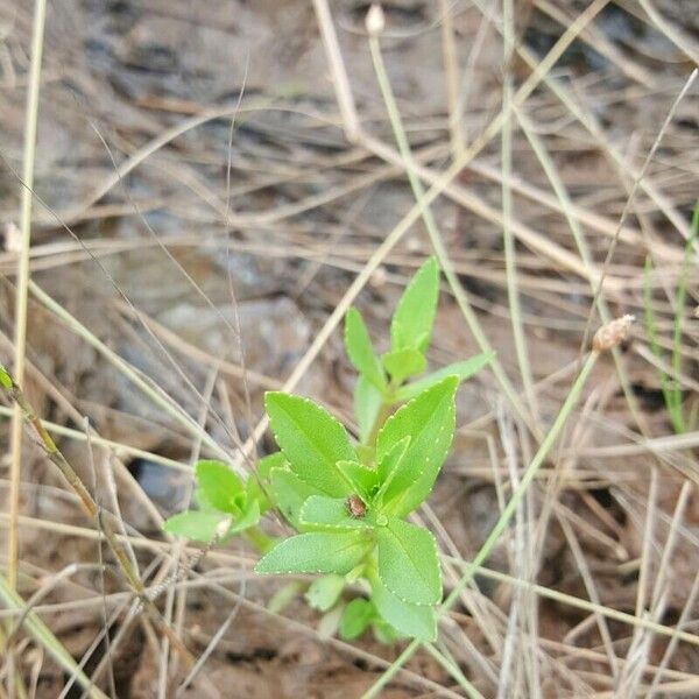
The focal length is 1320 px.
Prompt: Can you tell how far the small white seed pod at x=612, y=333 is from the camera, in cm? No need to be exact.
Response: Approximately 17 cm

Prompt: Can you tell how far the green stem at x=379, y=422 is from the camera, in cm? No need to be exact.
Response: Approximately 19 cm

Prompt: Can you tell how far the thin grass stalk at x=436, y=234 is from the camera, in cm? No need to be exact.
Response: Approximately 23 cm

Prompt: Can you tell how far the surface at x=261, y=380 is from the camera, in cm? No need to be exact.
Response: Approximately 21 cm

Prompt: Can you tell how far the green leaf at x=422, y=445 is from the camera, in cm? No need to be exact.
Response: Approximately 16 cm

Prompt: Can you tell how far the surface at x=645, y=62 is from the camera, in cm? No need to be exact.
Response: Approximately 25 cm

